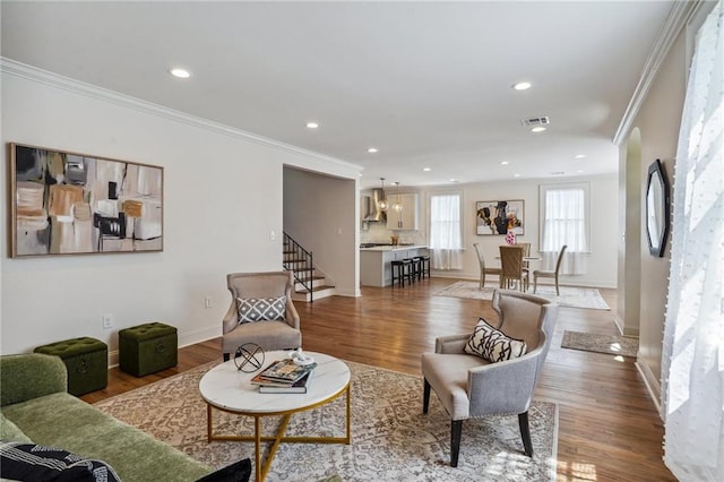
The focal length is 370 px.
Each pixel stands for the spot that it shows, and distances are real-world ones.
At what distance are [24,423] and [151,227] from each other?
2300mm

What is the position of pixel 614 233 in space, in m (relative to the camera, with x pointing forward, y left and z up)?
(8.23, -5.65, 0.16)

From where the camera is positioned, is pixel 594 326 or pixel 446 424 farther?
pixel 594 326

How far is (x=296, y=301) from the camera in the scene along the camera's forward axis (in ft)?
22.2

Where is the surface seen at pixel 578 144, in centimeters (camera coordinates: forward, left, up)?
(534, -314, 140)

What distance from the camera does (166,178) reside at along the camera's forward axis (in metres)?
3.85

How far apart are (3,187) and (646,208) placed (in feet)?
16.5

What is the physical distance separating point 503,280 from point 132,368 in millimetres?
6490

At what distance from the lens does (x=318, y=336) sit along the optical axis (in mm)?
4555

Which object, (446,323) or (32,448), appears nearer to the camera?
(32,448)

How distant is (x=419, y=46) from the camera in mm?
2480

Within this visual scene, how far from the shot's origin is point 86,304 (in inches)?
128

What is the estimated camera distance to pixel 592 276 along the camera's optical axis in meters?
8.45

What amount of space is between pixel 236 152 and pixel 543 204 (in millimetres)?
7281

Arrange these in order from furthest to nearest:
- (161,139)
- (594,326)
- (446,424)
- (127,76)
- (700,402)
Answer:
(594,326), (161,139), (127,76), (446,424), (700,402)

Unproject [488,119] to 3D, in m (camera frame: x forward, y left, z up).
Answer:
(4.12, -1.41, 1.36)

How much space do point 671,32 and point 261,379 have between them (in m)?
3.19

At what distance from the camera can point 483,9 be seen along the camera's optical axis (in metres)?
2.06

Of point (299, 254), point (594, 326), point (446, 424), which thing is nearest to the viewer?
point (446, 424)

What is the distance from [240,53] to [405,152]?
362 centimetres

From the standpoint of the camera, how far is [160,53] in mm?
2590

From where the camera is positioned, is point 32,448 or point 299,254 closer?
point 32,448

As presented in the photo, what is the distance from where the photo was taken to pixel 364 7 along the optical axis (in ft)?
6.70
